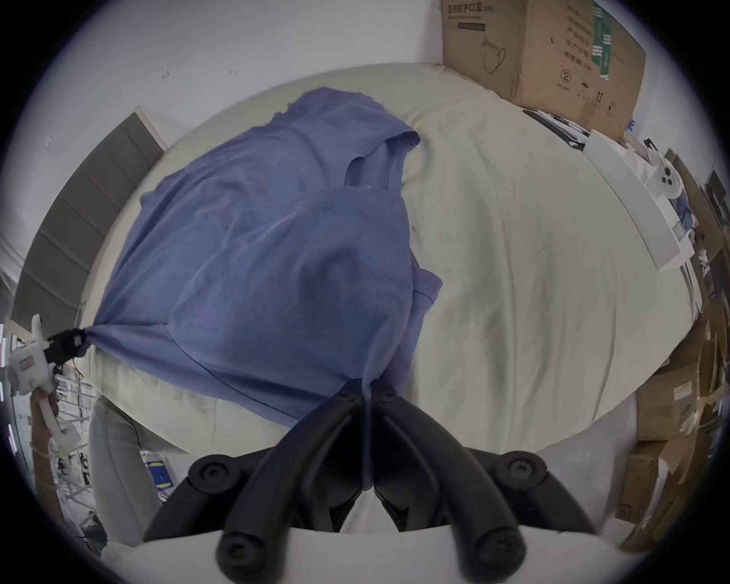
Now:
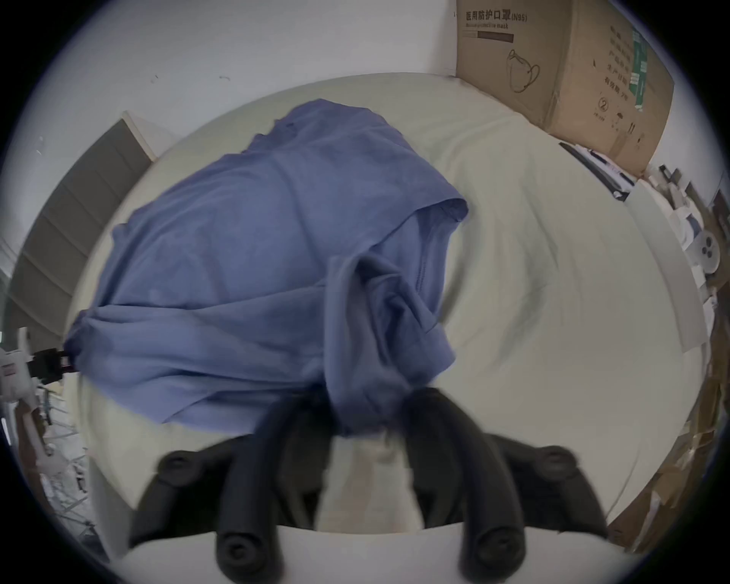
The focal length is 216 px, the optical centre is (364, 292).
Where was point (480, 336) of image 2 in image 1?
[427, 196]
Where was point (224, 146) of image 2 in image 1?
[245, 124]
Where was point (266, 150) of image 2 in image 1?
[286, 122]
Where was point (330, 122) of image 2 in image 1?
[333, 103]
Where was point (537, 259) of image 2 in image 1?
[472, 166]
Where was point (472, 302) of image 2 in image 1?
[422, 181]
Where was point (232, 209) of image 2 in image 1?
[266, 156]
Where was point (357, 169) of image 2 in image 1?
[353, 128]
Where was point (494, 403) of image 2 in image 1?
[440, 228]
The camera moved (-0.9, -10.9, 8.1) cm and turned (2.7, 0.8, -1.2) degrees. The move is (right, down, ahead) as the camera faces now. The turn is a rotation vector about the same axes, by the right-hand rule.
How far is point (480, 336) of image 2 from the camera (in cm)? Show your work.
Match in image 1: (427, 196)
Lens distortion: too large to triangulate
Depth ≈ 11.6 cm
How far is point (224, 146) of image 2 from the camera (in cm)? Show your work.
Match in image 1: (245, 124)
Lens distortion: too large to triangulate
Depth ≈ 31.4 cm
